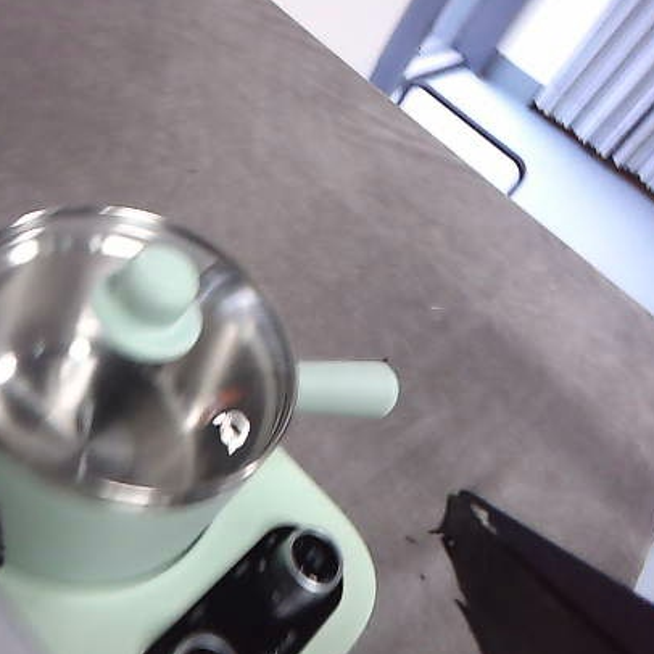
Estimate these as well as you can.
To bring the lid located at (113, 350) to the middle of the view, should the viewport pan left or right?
Left.
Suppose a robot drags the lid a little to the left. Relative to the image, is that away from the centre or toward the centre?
Away from the centre.
